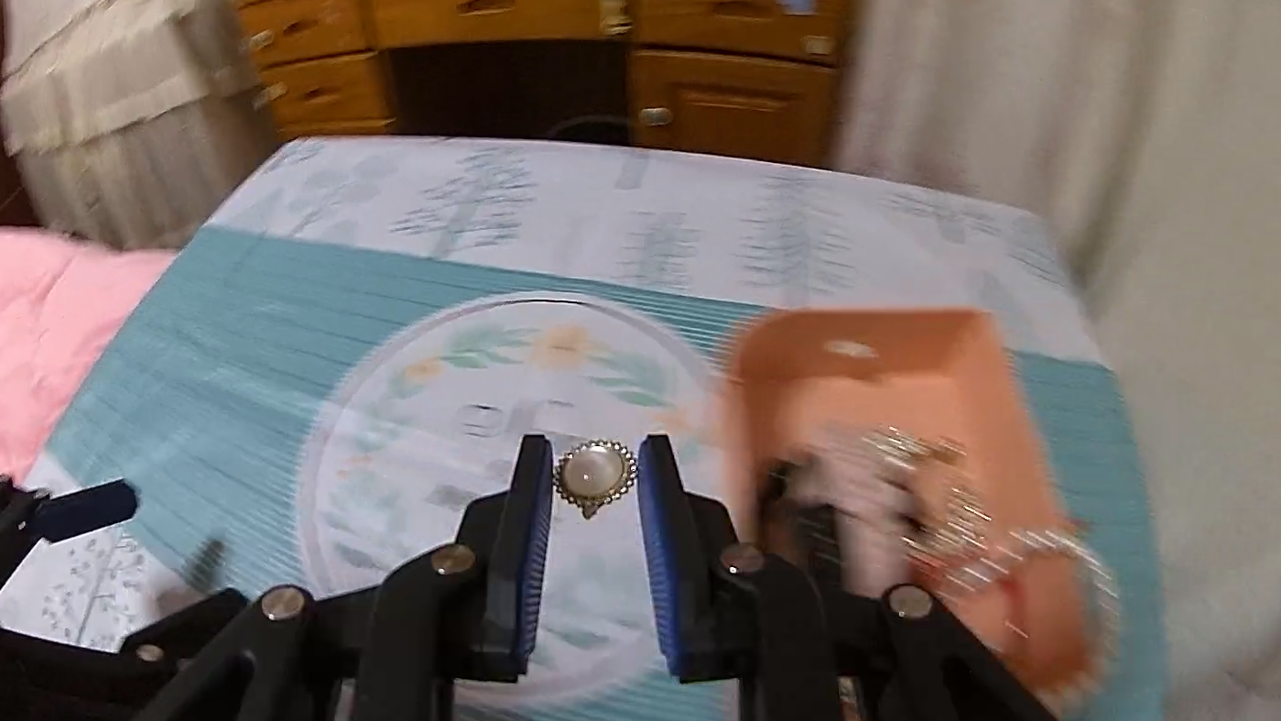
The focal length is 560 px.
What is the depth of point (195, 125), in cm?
99.6
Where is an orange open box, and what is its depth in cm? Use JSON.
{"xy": [913, 408], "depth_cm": 23.2}
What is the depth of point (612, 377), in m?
0.262
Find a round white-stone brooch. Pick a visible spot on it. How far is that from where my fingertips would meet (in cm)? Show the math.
Where the fingertips would meet: pixel (598, 458), depth ≈ 12.9 cm
Round white-stone brooch: pixel (594, 474), depth ≈ 12.9 cm
Ahead = object depth - fingertip depth = 12.9 - 12.9 = 0.0 cm
Right of the fingertips ≈ -0.1 cm
Down from the fingertips ≈ 0.4 cm
Straight-line distance = sqrt(ahead^2 + right^2 + down^2) = sqrt(0.0^2 + (-0.1)^2 + 0.4^2) = 0.4 cm
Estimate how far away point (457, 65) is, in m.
1.179
